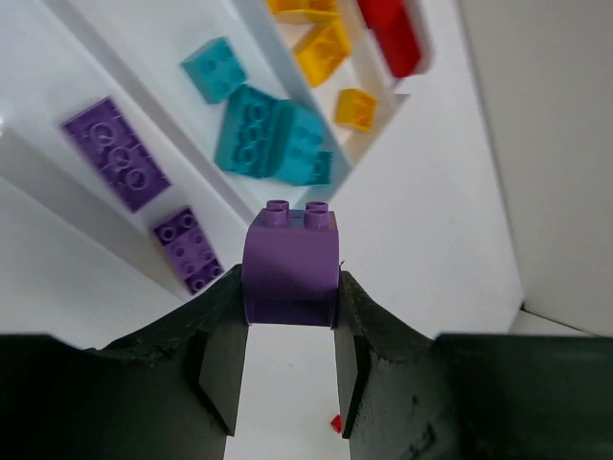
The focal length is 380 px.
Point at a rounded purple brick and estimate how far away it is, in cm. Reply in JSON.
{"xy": [289, 264], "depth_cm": 12.4}
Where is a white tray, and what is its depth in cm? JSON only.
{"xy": [251, 205], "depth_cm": 30.6}
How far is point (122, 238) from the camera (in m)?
0.252
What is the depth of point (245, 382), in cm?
37.0
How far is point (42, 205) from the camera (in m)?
0.221
